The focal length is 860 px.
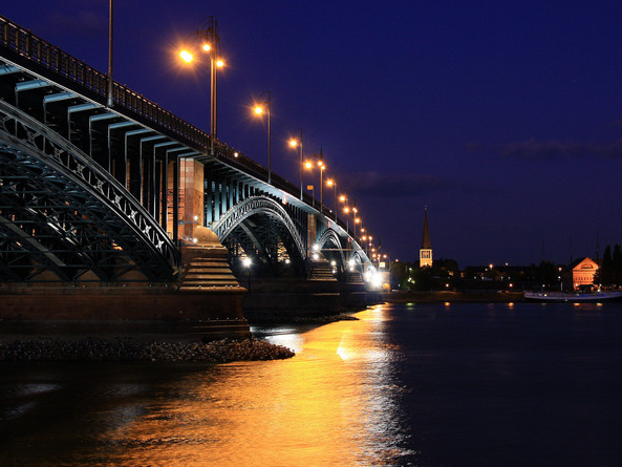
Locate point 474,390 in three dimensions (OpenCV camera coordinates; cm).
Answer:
(586, 563, 3058)

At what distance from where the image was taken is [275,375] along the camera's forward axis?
34300mm

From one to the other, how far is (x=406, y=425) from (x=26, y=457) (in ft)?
30.9

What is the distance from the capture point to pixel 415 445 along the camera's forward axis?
19.6 metres

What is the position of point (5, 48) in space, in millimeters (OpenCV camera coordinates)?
(-10287, -6238, 29299)

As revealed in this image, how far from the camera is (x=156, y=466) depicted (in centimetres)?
1717

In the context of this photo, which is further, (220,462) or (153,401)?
(153,401)

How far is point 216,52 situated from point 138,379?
2378 cm

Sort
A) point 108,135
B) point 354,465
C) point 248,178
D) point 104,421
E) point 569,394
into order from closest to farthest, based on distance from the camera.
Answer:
1. point 354,465
2. point 104,421
3. point 569,394
4. point 108,135
5. point 248,178

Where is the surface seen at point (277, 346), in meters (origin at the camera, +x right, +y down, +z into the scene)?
(-1.66, 5.64, 43.04)

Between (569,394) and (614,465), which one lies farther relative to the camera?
(569,394)

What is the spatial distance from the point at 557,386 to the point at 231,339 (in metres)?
17.3

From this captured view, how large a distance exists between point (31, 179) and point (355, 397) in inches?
615

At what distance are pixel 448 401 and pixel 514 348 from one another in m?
25.9

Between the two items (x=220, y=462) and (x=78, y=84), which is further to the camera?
(x=78, y=84)

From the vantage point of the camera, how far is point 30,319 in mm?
42824

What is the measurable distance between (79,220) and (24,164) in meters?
6.49

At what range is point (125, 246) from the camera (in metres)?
40.9

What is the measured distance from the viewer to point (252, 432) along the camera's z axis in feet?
69.0

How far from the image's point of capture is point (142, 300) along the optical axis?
42.3 metres

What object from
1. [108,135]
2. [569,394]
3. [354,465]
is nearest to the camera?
[354,465]

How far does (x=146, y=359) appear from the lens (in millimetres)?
39217

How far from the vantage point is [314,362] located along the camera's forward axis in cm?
4056
